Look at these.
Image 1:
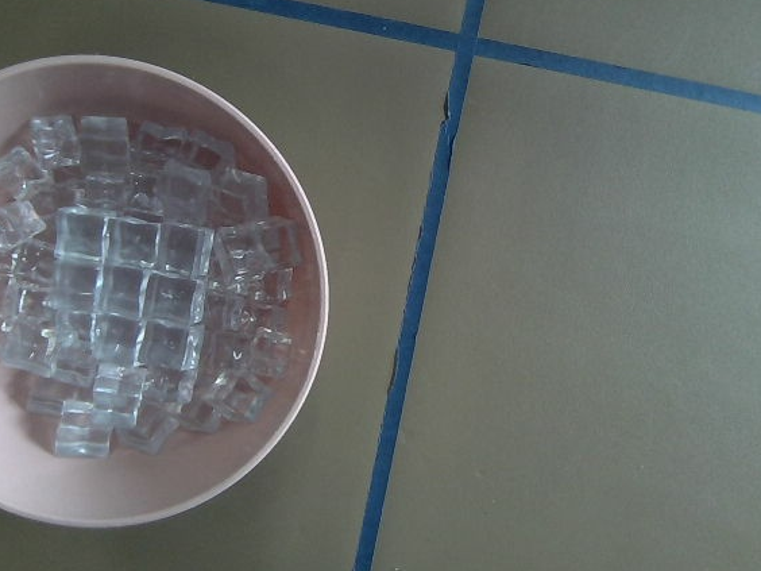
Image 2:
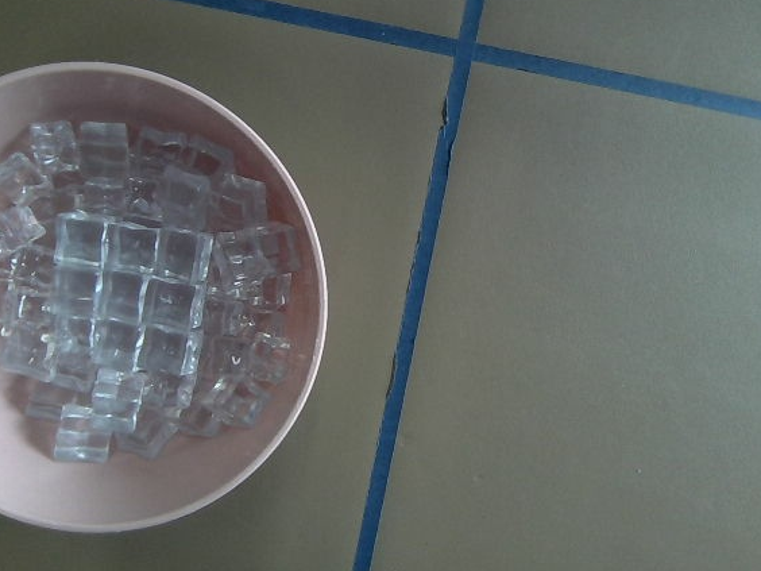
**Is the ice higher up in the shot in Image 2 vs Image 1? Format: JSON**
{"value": "no"}

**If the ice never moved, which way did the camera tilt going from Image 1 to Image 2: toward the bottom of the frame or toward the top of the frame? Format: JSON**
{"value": "toward the top of the frame"}

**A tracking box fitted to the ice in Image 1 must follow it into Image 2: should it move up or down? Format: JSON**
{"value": "down"}

